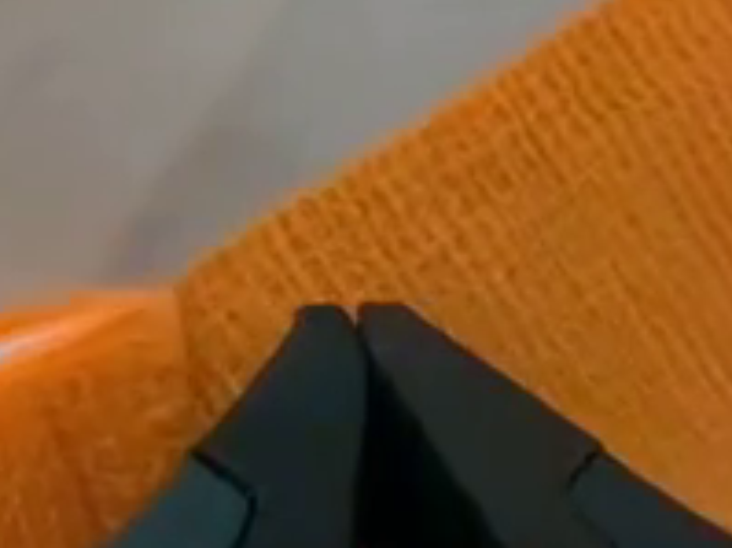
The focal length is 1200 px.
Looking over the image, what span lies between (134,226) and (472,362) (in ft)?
0.132

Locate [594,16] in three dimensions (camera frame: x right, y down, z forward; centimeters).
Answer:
(2.3, -2.6, 12.1)

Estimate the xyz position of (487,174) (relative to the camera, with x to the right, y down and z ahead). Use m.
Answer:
(0.012, -0.010, 0.119)

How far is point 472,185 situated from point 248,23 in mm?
27

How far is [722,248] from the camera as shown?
125 millimetres

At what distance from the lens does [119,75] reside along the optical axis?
0.115 m

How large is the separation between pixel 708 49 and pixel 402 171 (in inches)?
1.34

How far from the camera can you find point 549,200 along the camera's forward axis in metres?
0.121

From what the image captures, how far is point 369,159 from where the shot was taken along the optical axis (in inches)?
4.64

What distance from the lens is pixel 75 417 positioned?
4.38 inches

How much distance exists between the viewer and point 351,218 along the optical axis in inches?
4.61

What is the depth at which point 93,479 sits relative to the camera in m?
0.112

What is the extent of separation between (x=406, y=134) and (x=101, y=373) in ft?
0.123

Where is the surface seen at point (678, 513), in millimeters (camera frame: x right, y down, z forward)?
(17, 13, 70)

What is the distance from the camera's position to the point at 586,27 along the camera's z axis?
12.1 centimetres

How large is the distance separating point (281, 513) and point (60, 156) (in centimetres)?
5.9

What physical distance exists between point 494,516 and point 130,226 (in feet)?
0.194

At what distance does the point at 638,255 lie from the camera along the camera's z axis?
0.404ft
